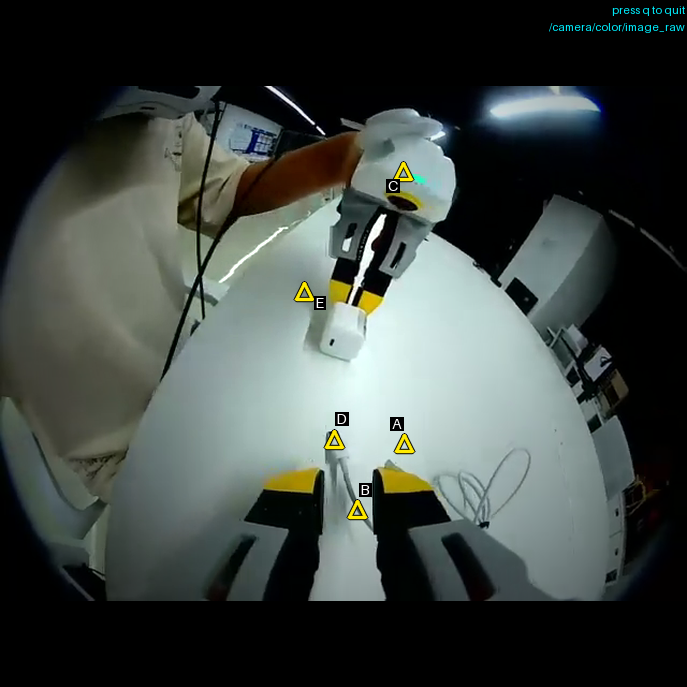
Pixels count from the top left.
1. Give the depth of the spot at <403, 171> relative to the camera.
I'd say 10.1 centimetres.
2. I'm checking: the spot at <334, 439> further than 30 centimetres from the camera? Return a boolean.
False
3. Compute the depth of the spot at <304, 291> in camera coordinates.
That's 25.6 centimetres.
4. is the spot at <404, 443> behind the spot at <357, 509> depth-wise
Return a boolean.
True
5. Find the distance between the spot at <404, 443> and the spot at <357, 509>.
Looks like 7.4 centimetres.
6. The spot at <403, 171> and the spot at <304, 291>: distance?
Roughly 18.0 centimetres.
